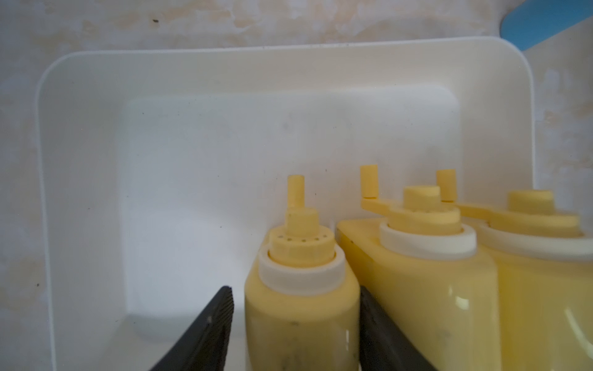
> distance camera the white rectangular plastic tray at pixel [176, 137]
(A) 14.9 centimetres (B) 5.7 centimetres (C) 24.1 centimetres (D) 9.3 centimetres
A
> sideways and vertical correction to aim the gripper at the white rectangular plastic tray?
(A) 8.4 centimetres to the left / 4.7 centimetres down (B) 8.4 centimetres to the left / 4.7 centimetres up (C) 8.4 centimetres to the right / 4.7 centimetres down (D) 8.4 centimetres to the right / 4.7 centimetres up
B
